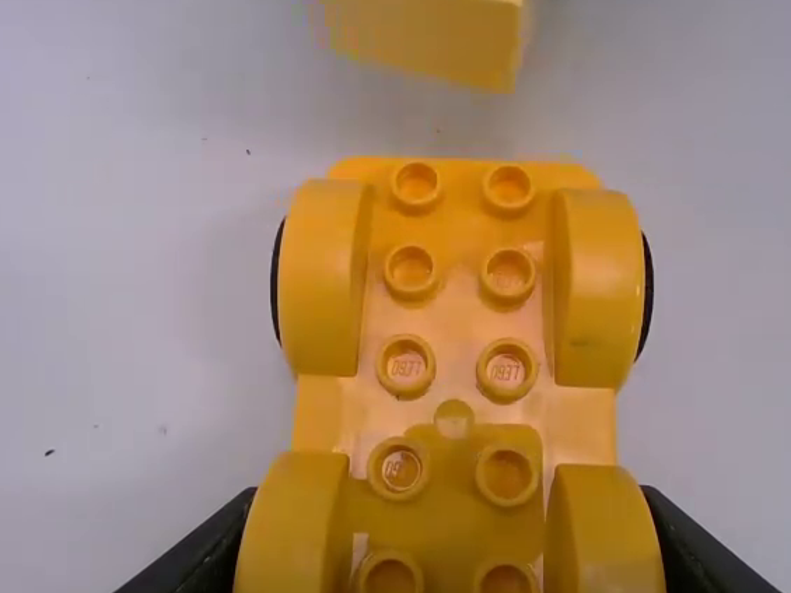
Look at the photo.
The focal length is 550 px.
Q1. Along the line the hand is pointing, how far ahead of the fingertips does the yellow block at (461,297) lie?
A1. approximately 14 millimeters

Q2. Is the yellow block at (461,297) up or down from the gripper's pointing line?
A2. up

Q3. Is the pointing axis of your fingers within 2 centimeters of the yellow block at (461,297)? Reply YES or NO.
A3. NO

